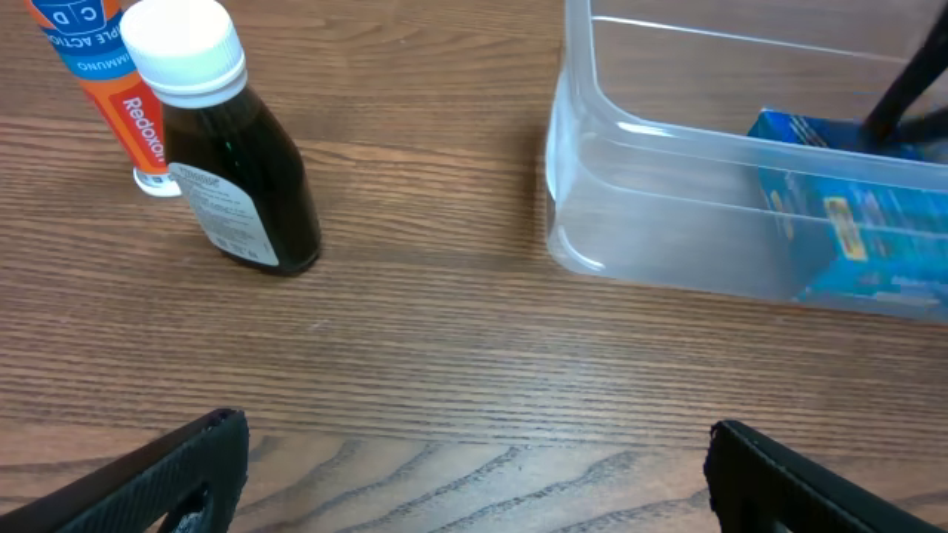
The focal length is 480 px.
If the white cap @ [185, 51] were pushed a little toward the right edge of the frame, would it get farther from the centre?
no
Suppose the image is mirrored across its vertical midline. Is the white cap @ [185, 51] then left or right of centre?
right
